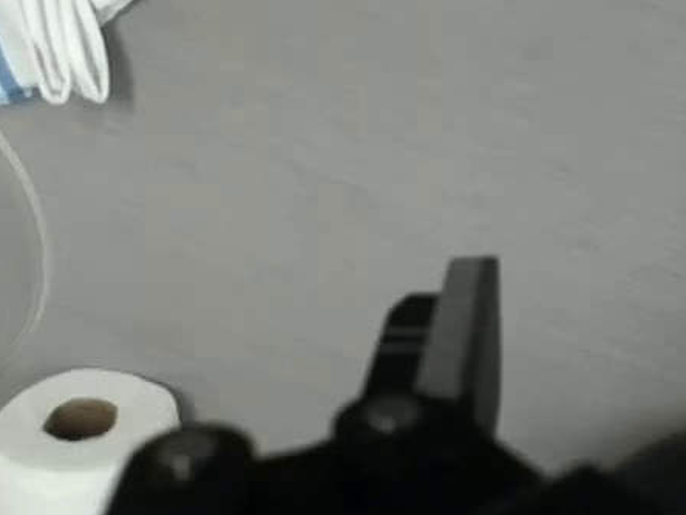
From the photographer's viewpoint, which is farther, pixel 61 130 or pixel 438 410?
pixel 61 130

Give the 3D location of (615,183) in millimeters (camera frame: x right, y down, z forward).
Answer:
(151, -41, 621)

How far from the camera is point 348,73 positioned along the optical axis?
0.65 meters

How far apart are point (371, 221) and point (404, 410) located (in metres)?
0.57

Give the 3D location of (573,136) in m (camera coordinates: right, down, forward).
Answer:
(0.127, -0.066, 0.617)

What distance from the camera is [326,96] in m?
0.66

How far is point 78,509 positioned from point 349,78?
0.973 ft

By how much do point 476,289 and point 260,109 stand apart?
0.54 m

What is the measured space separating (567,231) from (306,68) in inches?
6.86

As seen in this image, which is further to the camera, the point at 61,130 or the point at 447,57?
the point at 61,130

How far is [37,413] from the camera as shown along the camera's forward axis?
0.76 metres

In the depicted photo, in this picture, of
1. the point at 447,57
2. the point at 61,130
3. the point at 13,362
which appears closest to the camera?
the point at 447,57

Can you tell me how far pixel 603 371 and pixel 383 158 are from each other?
185mm

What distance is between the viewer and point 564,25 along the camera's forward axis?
1.937 ft

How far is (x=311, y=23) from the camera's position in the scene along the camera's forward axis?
0.64 m

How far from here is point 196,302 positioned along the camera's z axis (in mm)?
754

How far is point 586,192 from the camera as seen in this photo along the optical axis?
24.77 inches

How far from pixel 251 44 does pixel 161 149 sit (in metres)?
0.09

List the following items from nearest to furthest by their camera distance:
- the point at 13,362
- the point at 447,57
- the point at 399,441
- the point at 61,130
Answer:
1. the point at 399,441
2. the point at 447,57
3. the point at 61,130
4. the point at 13,362

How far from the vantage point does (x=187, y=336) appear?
0.77 m

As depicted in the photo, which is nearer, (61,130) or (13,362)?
(61,130)

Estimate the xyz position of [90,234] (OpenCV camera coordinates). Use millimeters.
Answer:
(-152, -16, 757)

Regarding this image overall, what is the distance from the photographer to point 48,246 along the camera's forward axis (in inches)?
30.41
